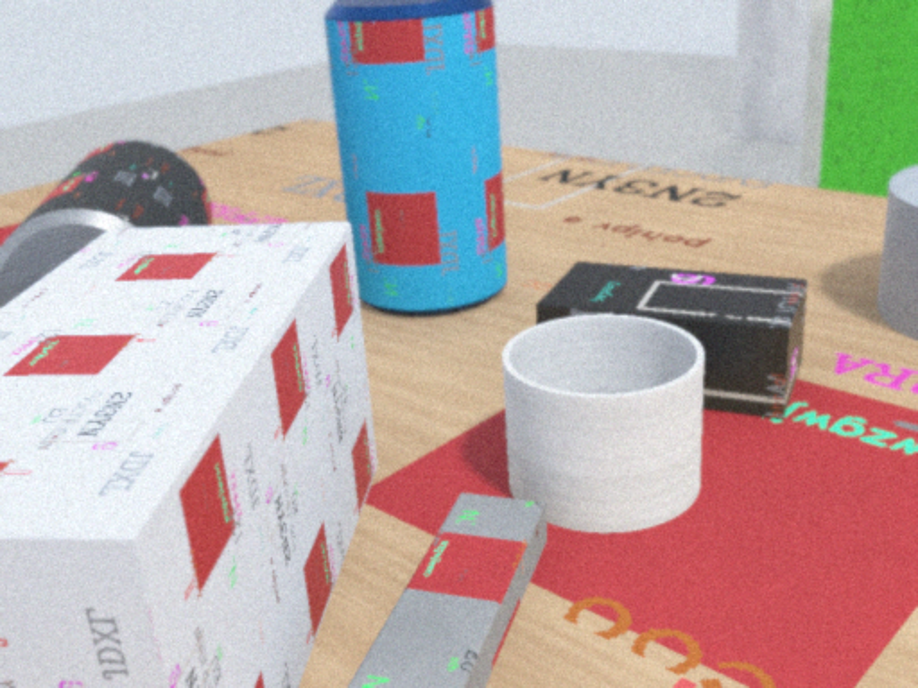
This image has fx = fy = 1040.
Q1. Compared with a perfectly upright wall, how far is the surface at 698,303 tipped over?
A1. 90 degrees

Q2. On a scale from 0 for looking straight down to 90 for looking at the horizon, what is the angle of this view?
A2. 66 degrees

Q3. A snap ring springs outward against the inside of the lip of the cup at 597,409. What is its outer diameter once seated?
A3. 5.1 centimeters

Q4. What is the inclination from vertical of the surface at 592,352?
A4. 0 degrees

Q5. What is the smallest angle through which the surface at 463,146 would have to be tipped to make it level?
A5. 90 degrees

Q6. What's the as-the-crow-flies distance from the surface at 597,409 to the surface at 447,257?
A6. 16.3 centimeters

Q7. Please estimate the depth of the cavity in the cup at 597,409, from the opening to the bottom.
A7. 3.8 centimeters

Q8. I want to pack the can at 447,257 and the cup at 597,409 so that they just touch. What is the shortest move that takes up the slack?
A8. 11.1 centimeters

